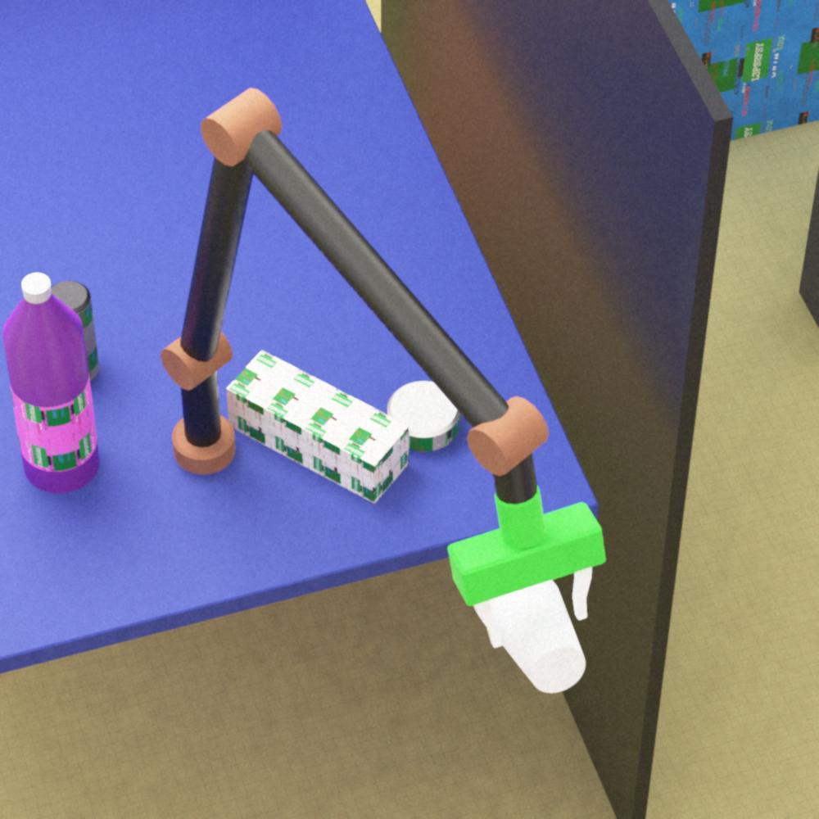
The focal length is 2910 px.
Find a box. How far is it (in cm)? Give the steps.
Location: (318, 426)
Edges: (233, 381), (402, 470)
Size in pixels = sqrt((402 - 233)^2 + (470 - 381)^2) = 191 px
Physical size: about 22.0 cm
Distance from the camera = focal length * physical size / size in pixels = 2910 * 22.0 / 191 = 335.2 cm
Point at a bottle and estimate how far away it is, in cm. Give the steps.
Location: (51, 390)
Edges: (10, 389), (88, 377)
Size in pixels = sqrt((88 - 10)^2 + (389 - 377)^2) = 79 px
Physical size: about 8.7 cm
Distance from the camera = focal length * physical size / size in pixels = 2910 * 8.7 / 79 = 320.5 cm
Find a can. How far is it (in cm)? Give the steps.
Location: (425, 415)
Edges: (406, 385), (443, 446)
Size in pixels = sqrt((443 - 406)^2 + (446 - 385)^2) = 71 px
Physical size: about 8.8 cm
Distance from the camera = focal length * physical size / size in pixels = 2910 * 8.8 / 71 = 360.7 cm
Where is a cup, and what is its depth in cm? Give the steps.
Location: (540, 636)
Edges: (520, 590), (558, 691)
Size in pixels = sqrt((558 - 520)^2 + (691 - 590)^2) = 108 px
Physical size: about 11.3 cm
Distance from the camera = focal length * physical size / size in pixels = 2910 * 11.3 / 108 = 304.5 cm
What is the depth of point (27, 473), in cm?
334.2
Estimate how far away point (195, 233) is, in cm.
360.0
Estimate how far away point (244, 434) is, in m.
3.394
